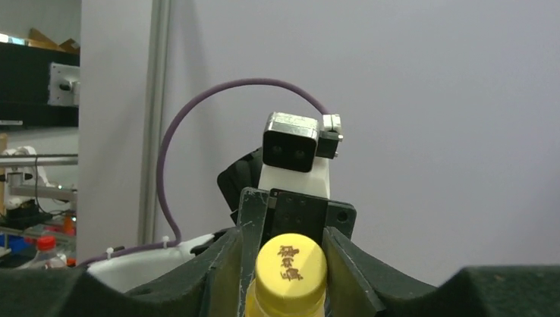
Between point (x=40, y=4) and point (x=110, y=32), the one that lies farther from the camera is point (x=40, y=4).
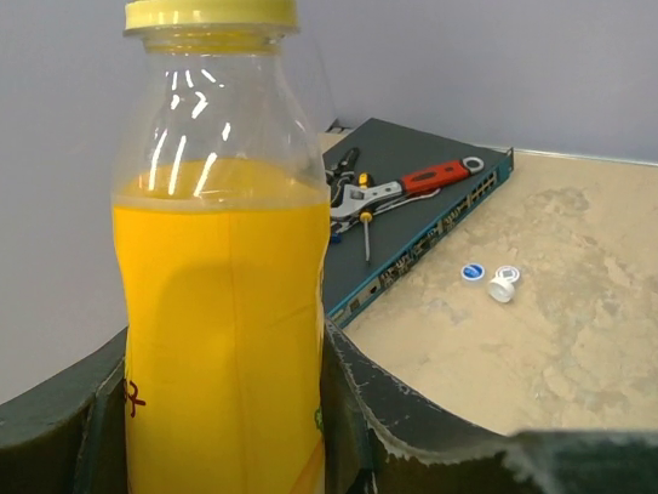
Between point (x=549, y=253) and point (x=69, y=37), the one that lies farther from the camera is point (x=549, y=253).
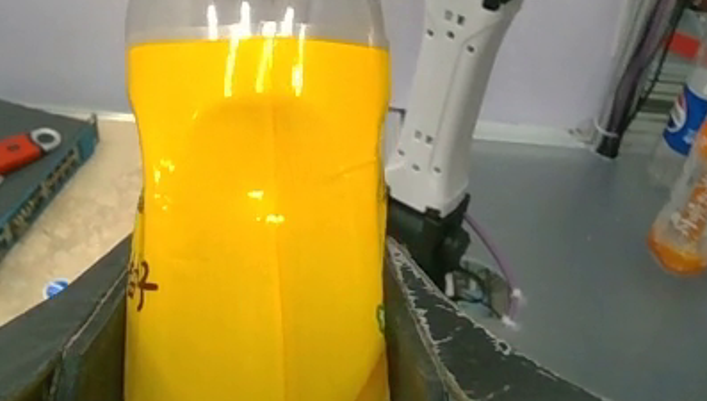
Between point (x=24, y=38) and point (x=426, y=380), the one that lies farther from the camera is point (x=24, y=38).
